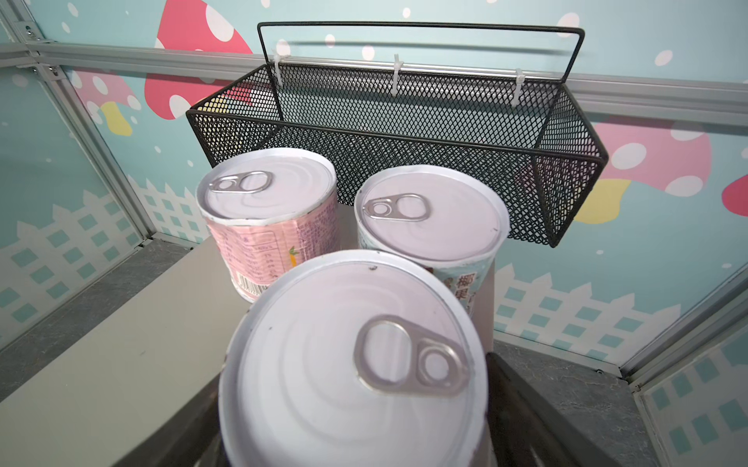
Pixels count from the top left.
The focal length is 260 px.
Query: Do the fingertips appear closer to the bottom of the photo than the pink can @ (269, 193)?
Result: yes
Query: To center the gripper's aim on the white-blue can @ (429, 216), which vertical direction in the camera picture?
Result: up
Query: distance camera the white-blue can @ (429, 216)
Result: 128 millimetres
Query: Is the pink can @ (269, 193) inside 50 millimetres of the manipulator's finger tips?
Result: no
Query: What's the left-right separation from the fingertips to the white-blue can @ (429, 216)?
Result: right by 32 millimetres
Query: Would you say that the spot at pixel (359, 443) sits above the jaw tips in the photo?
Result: no
